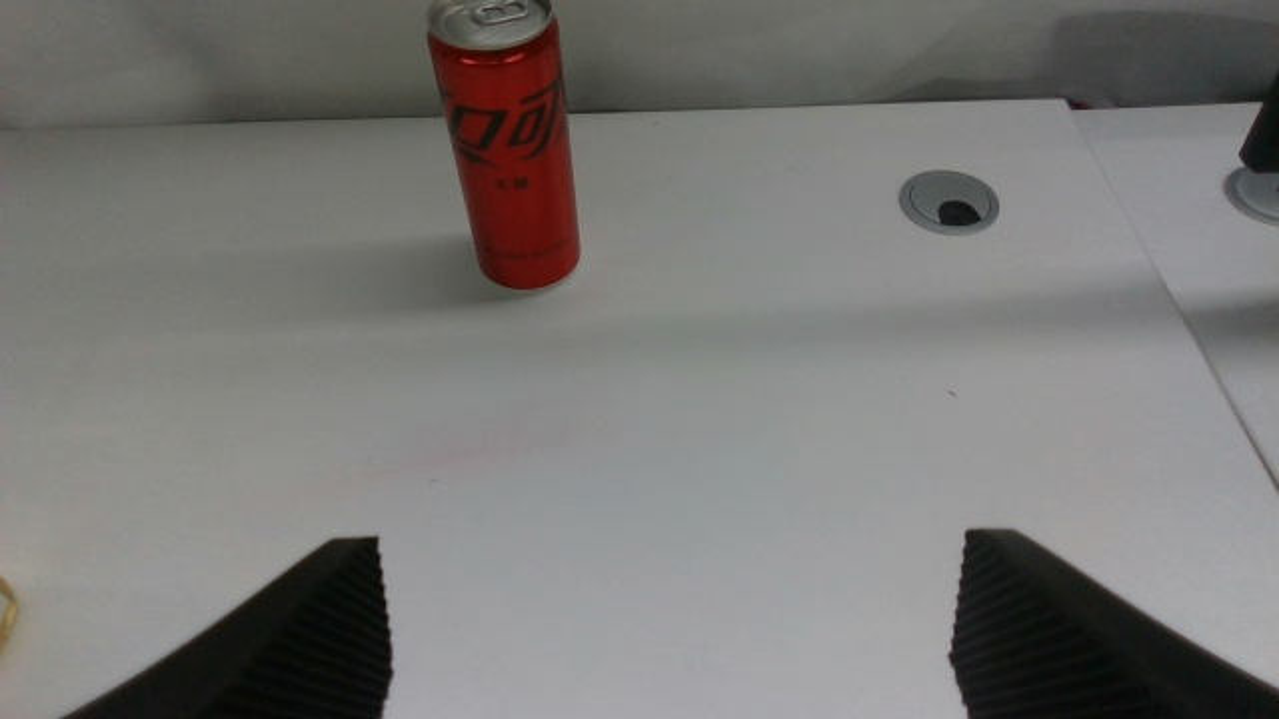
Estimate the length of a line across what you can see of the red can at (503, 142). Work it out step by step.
Actual span ≈ 5.5 cm
Edge pixels: (452, 148), (569, 135)
Span in the image = sqrt((569 - 452)^2 + (148 - 135)^2) = 118 px
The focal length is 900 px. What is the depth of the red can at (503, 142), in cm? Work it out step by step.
Depth = focal length * actual span / span in the image = 900 * 5.5 / 118 = 41.9 cm
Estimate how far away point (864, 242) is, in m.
0.512
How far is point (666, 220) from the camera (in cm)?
52.7
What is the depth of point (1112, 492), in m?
0.400
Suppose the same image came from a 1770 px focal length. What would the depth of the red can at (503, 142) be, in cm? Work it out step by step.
Depth = focal length * actual span / span in the image = 1770 * 5.5 / 118 = 82.5 cm
